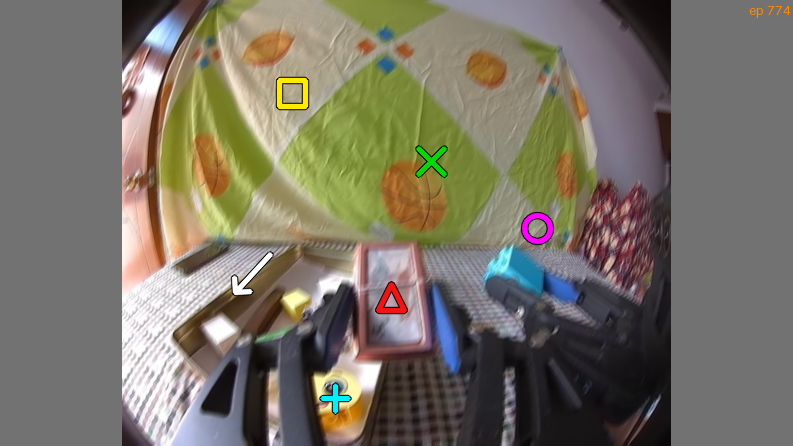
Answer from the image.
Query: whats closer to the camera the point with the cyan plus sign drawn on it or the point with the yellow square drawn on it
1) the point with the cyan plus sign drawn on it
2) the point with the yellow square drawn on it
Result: 1) the point with the cyan plus sign drawn on it
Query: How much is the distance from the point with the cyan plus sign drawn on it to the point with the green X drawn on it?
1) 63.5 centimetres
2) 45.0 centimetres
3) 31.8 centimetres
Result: 2) 45.0 centimetres
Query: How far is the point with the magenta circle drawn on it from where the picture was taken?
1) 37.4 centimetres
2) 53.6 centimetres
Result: 2) 53.6 centimetres
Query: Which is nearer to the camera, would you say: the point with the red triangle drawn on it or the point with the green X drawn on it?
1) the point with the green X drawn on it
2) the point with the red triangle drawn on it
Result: 2) the point with the red triangle drawn on it
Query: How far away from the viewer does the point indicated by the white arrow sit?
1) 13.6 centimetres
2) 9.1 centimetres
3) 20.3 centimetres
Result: 3) 20.3 centimetres
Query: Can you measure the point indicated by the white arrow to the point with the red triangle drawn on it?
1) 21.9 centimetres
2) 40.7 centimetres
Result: 1) 21.9 centimetres
